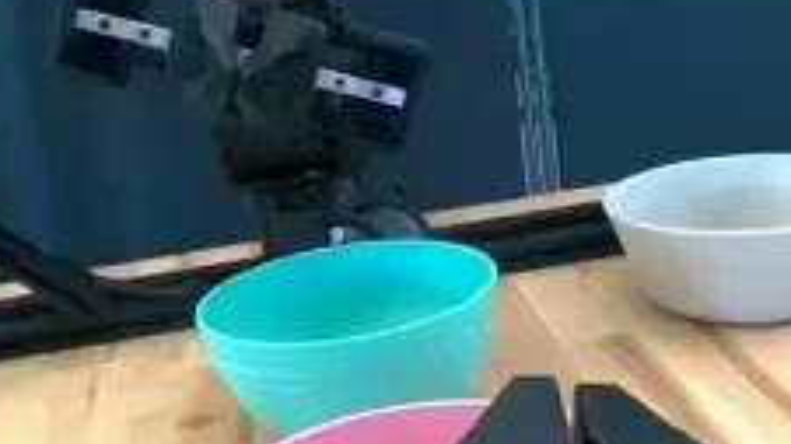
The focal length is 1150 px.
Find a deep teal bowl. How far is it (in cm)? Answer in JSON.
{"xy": [404, 330], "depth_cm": 50.9}
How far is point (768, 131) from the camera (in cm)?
172.3
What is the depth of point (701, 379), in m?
0.584
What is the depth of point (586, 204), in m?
0.866
